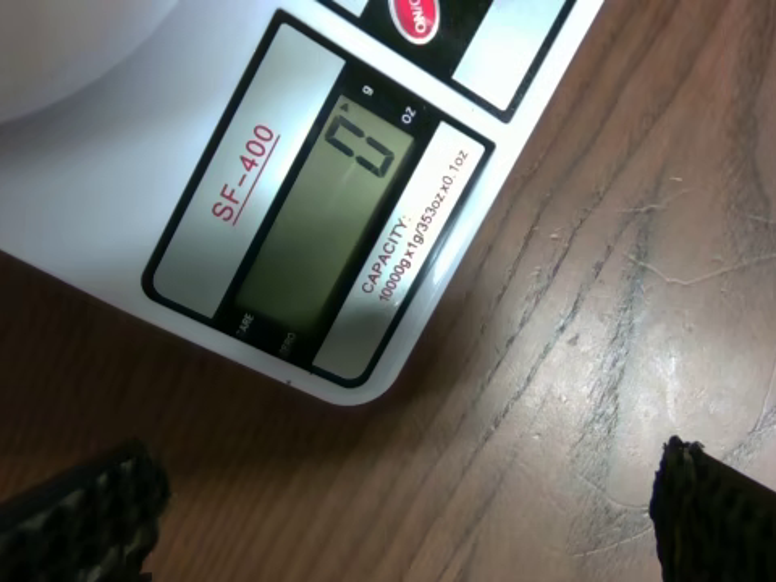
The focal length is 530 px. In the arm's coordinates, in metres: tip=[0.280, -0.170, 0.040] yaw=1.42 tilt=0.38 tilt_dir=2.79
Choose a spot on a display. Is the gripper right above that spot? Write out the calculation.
Display: at (358, 152)
Where the gripper would land: (396, 397)
Error right in the image ≈ -0.010 m
Error up in the image ≈ 0.063 m
Image right, in the arm's axes = (cos(yaw), sin(yaw)) = (cos(1.42), sin(1.42)) = (0.150, 0.989)
Image up, in the arm's axes = (-sin(yaw), cos(yaw)) = (-0.989, 0.150)
Move = error right · image right + error up · image up = -0.010 · (0.150, 0.989) + 0.063 · (-0.989, 0.150) = (-0.064, 0.000) m
Target = tip + move = (0.280, -0.170) + (-0.064, 0.000) = (0.216, -0.170) m
Length of the move = √((-0.064)² + 0.000²) = 0.064 m
Lined up (within 0.02 m)? 0.064 ≥ 0.02, so no
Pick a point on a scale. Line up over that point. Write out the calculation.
Scale: at (254, 188)
Where the gripper would land: (396, 397)
Error right in the image ≈ -0.033 m
Error up in the image ≈ 0.055 m
Image right, in the arm's axes = (cos(yaw), sin(yaw)) = (cos(1.42), sin(1.42)) = (0.150, 0.989)
Image up, in the arm's axes = (-sin(yaw), cos(yaw)) = (-0.989, 0.150)
Move = error right · image right + error up · image up = -0.033 · (0.150, 0.989) + 0.055 · (-0.989, 0.150) = (-0.059, -0.024) m
Target = tip + move = (0.280, -0.170) + (-0.059, -0.024) = (0.221, -0.194) m
Length of the move = √((-0.059)² + (-0.024)²) = 0.064 m
Lined up before the move (within 0.02 m)? 0.064 ≥ 0.02, so no
